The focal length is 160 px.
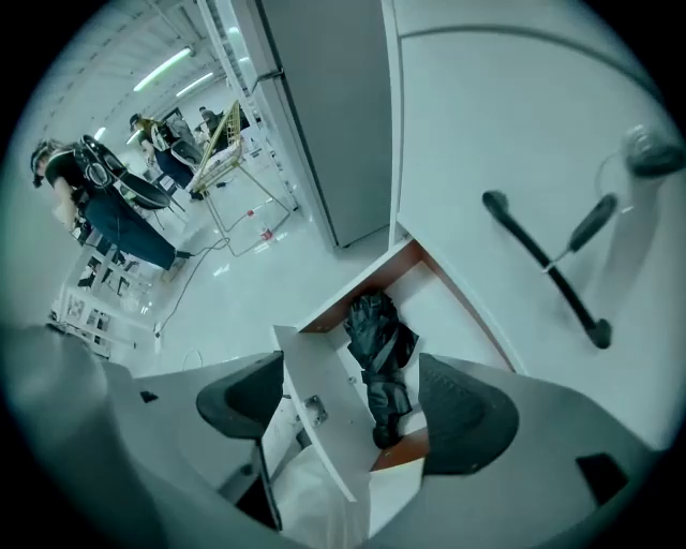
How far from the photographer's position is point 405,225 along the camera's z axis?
20.3 cm

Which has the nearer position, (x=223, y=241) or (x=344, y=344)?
(x=344, y=344)

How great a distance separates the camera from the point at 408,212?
0.597 feet

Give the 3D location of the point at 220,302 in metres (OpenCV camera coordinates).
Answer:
(-0.703, 0.149, 0.786)

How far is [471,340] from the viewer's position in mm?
235

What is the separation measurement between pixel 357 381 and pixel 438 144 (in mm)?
374

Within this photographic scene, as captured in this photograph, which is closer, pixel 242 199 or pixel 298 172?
pixel 298 172

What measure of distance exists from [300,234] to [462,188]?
88.6 centimetres

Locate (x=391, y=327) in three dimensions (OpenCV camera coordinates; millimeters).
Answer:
(79, 83, 253)

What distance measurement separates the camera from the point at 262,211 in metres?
1.120

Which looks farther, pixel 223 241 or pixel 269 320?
pixel 223 241

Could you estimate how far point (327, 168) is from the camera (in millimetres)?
443

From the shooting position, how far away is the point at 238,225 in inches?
43.12

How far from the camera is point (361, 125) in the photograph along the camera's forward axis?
37.5 centimetres

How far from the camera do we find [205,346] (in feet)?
2.187

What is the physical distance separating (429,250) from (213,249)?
139.5cm

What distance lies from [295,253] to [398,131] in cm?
78.6
